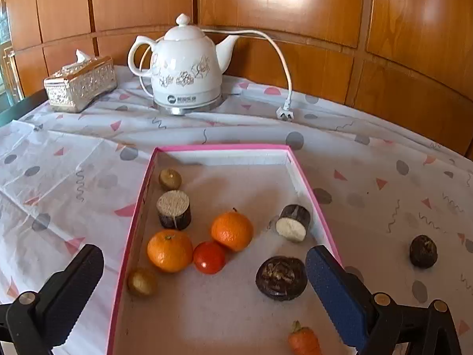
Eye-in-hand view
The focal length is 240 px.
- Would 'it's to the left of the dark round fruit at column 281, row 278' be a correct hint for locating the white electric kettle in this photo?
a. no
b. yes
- b.
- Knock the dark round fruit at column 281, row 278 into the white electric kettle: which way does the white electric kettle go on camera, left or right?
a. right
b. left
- b.
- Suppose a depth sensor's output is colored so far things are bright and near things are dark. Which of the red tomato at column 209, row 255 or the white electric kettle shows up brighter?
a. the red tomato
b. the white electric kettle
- b.
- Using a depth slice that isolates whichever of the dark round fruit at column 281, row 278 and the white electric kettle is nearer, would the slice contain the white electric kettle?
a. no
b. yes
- a.
